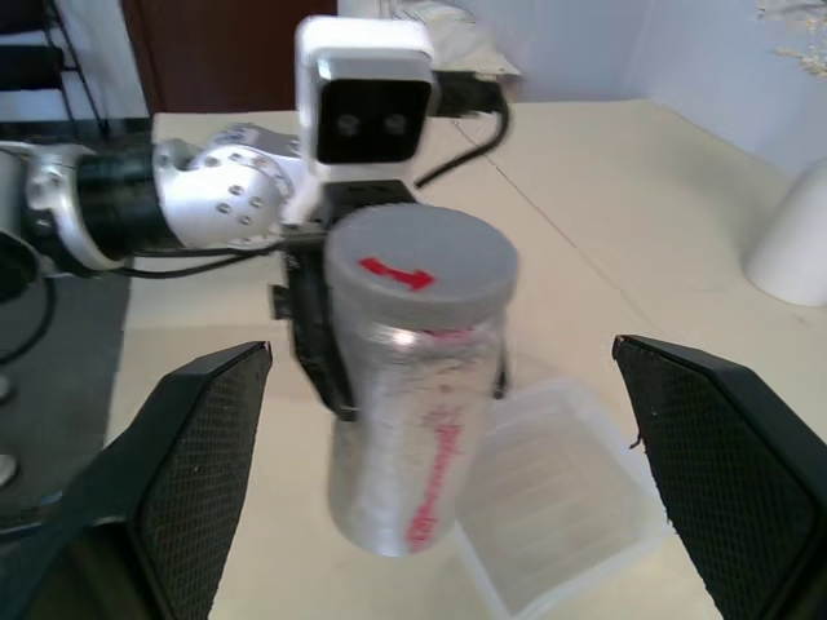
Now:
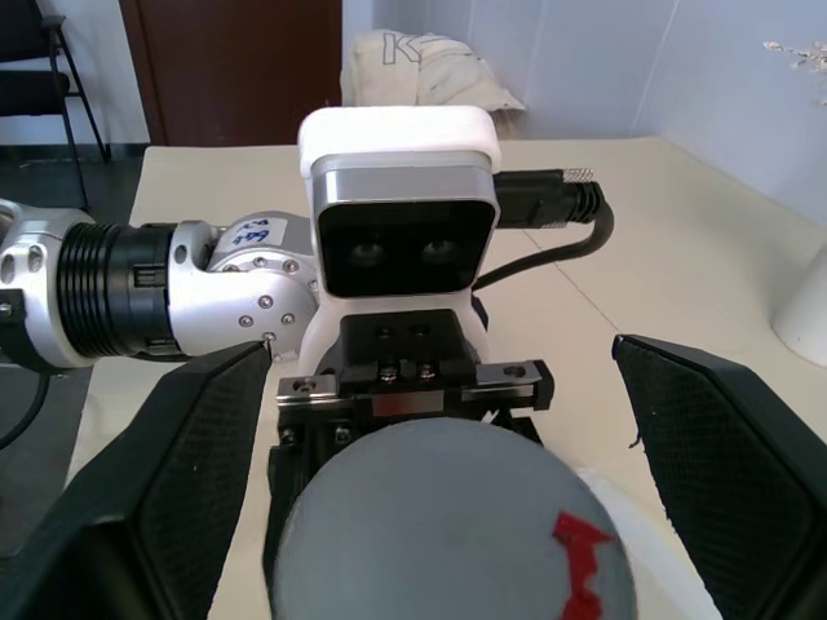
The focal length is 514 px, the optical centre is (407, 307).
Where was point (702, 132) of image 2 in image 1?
[687, 92]
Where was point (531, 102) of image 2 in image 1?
[526, 68]
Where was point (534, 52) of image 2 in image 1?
[527, 17]
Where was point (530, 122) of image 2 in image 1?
[526, 86]
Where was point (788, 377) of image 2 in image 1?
[750, 309]
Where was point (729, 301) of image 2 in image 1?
[701, 245]
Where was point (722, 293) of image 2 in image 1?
[696, 238]
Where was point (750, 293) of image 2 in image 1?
[721, 238]
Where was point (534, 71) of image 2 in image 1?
[527, 37]
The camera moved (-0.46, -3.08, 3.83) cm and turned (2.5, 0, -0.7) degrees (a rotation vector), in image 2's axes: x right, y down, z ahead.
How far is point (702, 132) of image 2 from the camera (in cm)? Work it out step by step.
Same point in image 1: (687, 92)
Lens distortion: small
With the camera's turn undone = (687, 92) rotated by (-2.5, 0, 0.7) degrees = (685, 121)
Shift in x = 685 - 702 = -17 px
Pixels from centre = 685 - 407 = 278 px
Depth = (focal length * move right - pixels from centre * move ahead) / shift = (514 * (-0.46) - 278 * 3.83) / (-17) = (-236.44 - 1064.74) / (-17) = -1301.18 / (-17) = 76.5 cm
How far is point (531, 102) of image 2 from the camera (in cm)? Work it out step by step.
Same point in image 1: (526, 68)
Lens distortion: small
With the camera's turn undone = (526, 68) rotated by (-2.5, 0, 0.7) degrees = (526, 96)
Shift in y = 96 - 102 = -6 px, too small to triangulate
Depth by eye ≈ 112.6 cm
